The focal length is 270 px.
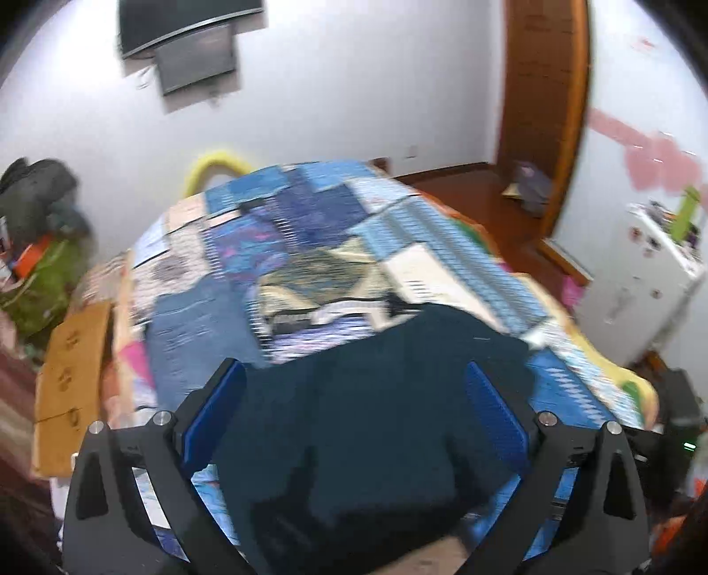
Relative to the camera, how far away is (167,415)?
66mm

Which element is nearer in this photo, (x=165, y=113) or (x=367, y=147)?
(x=165, y=113)

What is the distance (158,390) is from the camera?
312 millimetres

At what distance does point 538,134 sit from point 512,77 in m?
0.486

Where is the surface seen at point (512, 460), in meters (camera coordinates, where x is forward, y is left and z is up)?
(0.058, -0.046, -0.052)

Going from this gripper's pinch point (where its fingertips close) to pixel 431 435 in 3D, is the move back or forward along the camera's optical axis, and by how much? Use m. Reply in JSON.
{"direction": "forward", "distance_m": 0.089}

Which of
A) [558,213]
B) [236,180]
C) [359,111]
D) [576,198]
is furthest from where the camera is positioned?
[359,111]

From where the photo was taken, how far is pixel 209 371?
0.333 meters

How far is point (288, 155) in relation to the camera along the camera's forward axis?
1.350 meters

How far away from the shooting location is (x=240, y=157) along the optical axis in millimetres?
1226

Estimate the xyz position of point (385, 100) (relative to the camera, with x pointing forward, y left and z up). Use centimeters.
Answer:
(134.2, -17.9, 109.2)

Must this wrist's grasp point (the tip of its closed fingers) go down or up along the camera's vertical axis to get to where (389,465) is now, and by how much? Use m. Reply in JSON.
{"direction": "down", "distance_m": 0.123}

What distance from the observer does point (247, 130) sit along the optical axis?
115.1 cm

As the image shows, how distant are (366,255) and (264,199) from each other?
0.328 m

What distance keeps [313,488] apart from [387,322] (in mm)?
259

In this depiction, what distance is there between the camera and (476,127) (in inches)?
68.17

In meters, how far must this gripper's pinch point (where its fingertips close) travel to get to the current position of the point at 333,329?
0.253

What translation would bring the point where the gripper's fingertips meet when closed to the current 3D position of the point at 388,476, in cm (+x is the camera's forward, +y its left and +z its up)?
(6.1, -2.9, -13.0)

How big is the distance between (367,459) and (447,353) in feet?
0.470

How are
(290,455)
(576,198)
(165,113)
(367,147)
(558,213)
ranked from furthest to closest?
(367,147) > (558,213) > (576,198) > (165,113) > (290,455)

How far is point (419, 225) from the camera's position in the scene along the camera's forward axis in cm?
53.0

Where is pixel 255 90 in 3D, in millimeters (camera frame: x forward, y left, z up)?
(1023, 487, 956)

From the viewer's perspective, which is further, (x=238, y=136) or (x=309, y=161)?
(x=309, y=161)

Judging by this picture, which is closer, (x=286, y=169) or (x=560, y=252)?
(x=286, y=169)

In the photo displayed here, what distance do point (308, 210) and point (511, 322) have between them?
495 millimetres

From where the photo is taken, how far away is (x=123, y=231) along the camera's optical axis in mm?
1105

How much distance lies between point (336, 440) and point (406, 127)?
177.6 cm
